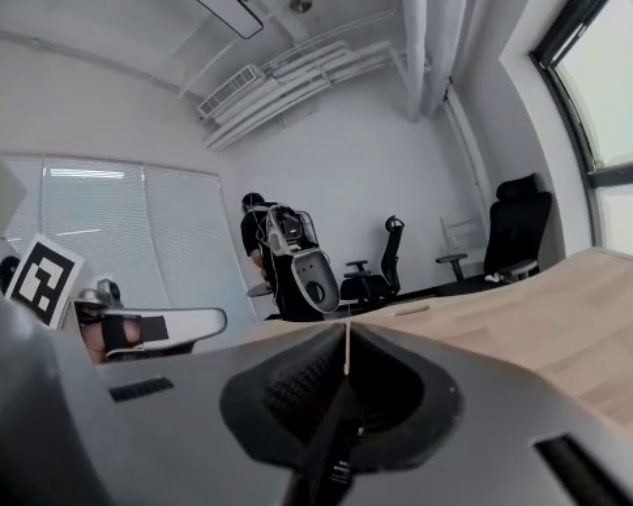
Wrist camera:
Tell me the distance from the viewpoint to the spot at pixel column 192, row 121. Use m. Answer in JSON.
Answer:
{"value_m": 2.3}
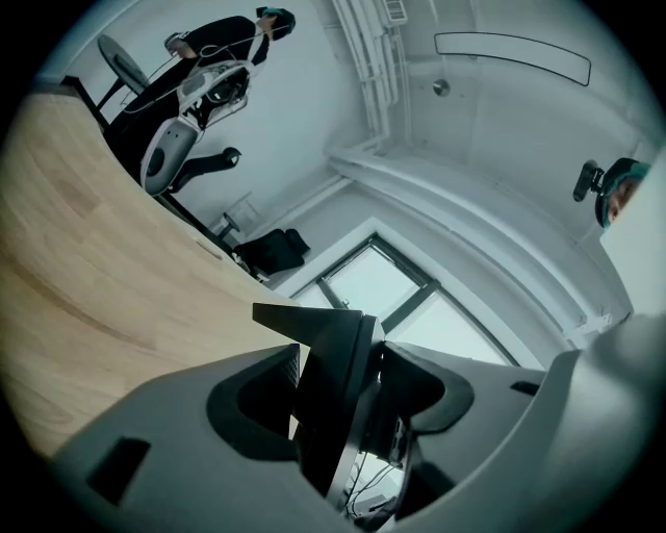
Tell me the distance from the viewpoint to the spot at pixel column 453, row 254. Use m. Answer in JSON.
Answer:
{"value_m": 1.2}
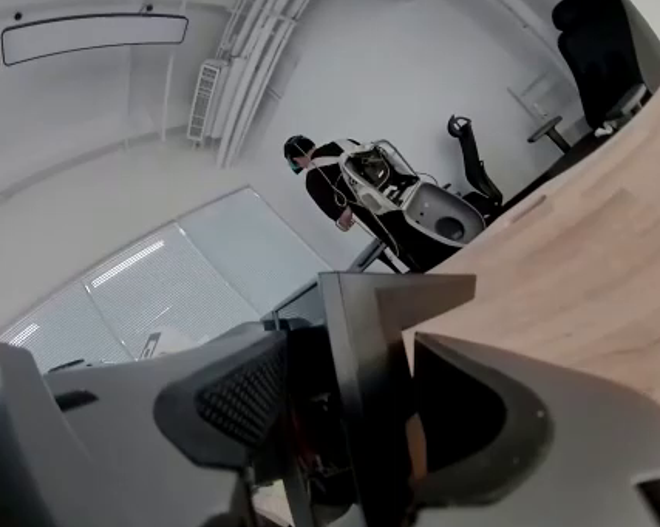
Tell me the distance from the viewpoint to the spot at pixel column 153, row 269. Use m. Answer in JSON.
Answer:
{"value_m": 2.0}
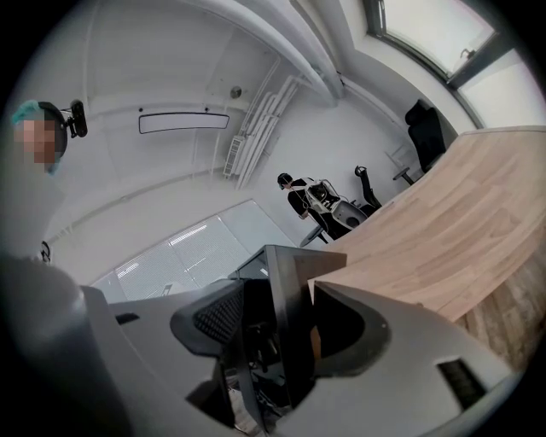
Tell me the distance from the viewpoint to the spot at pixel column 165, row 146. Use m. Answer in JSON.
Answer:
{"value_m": 1.7}
